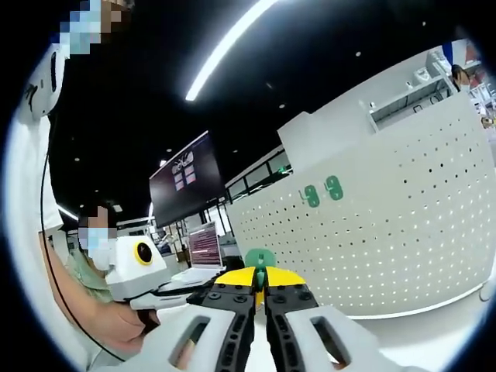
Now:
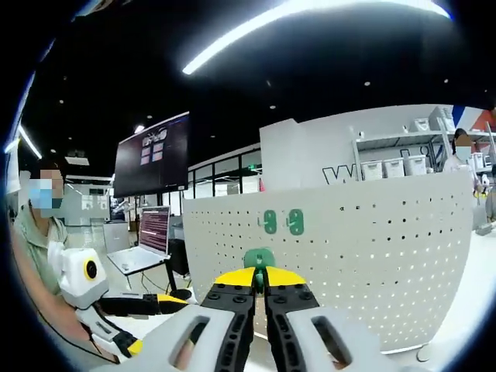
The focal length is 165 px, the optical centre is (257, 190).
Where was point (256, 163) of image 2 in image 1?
[284, 164]
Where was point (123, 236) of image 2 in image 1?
[173, 268]
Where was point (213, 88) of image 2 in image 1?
[220, 106]
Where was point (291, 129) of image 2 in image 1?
[306, 121]
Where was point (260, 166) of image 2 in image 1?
[289, 166]
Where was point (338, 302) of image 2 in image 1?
[393, 254]
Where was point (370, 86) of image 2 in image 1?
[361, 55]
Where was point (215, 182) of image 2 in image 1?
[250, 194]
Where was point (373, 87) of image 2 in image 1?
[364, 55]
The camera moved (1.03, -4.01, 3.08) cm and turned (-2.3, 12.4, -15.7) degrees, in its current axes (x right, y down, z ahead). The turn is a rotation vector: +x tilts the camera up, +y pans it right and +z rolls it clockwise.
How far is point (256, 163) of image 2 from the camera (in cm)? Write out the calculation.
In image 1: (284, 164)
Lens distortion: small
With the camera's turn undone = (284, 164) rotated by (2.3, -12.4, 15.7) degrees = (255, 161)
Parallax in y = 161 - 163 = -2 px, too small to triangulate
Depth by eye ~ 400.1 cm
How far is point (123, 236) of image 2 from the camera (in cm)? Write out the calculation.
In image 1: (173, 268)
Lens distortion: too large to triangulate
Depth by eye ~ 286.2 cm
